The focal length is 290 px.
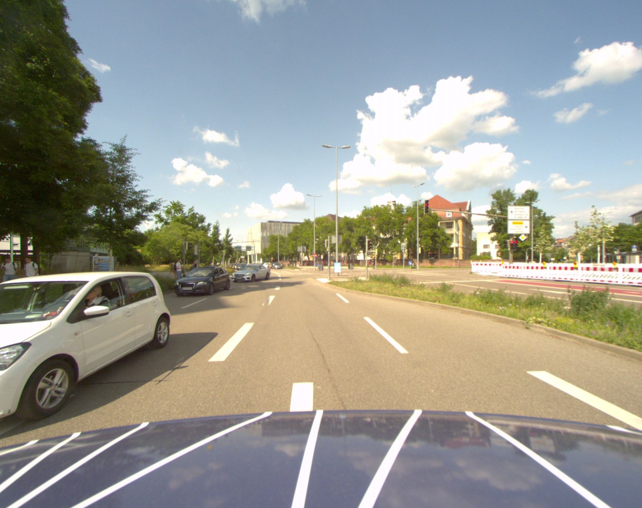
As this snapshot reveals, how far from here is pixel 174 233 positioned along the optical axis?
4655 cm

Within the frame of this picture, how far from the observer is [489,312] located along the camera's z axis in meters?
7.84

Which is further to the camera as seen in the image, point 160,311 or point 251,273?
point 251,273

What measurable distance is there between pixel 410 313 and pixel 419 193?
37327 mm

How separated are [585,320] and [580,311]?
0.38 meters

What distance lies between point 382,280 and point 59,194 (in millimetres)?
18024

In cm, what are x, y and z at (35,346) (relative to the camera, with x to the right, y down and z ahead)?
(-298, 97, 300)

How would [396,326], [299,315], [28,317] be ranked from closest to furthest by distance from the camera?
[28,317] → [396,326] → [299,315]

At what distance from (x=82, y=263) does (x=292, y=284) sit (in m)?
19.0

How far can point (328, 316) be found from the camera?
8.71 m

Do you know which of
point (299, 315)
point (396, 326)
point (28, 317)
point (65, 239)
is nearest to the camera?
point (28, 317)

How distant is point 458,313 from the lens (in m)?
8.06

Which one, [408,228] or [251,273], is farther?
[408,228]

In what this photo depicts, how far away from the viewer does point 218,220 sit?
31542 mm

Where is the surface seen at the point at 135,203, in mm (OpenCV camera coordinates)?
(-7937, -2161, 12563)

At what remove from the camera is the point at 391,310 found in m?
9.42

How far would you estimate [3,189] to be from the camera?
41.8 feet

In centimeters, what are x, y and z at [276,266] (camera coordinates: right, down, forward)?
(-975, 287, 6354)

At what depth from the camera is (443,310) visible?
8612mm

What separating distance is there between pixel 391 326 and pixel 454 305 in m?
3.59

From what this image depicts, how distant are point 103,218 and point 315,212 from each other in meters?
37.8

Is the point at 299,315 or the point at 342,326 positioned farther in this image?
the point at 299,315

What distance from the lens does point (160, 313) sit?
5481mm
